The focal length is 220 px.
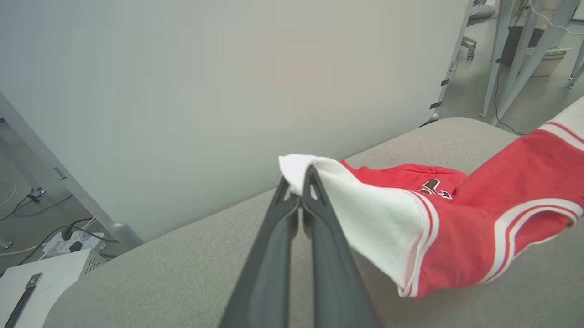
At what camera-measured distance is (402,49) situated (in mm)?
668

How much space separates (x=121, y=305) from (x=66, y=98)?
0.39 metres

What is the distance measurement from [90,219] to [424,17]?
1.46 m

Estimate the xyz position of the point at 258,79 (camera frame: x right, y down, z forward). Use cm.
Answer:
(-8.0, -18.9, 54.5)

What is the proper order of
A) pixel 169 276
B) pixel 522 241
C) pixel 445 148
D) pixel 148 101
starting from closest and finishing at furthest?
pixel 522 241 → pixel 169 276 → pixel 148 101 → pixel 445 148

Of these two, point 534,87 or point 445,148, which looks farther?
point 534,87

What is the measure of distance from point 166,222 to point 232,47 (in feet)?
1.78

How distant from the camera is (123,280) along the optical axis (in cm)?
35.9

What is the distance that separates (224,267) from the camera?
352mm

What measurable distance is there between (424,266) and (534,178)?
19.7cm

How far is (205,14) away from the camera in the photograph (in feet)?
1.42

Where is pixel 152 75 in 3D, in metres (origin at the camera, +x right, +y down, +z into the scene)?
(-0.285, -0.169, 0.452)

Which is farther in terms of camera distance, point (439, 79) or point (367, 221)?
point (439, 79)

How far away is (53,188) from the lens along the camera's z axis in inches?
46.19

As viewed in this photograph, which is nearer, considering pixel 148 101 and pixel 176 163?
pixel 148 101

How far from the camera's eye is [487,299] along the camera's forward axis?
11.07 inches

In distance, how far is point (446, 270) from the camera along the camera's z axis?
156 millimetres

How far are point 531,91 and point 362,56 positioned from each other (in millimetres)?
1981

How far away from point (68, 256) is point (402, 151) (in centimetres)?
99.7

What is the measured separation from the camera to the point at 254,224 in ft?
1.36

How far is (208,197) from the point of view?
2.235 feet

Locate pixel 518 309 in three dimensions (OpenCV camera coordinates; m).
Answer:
(0.299, 0.202, 0.270)

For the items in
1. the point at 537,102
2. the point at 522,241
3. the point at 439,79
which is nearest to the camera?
the point at 522,241
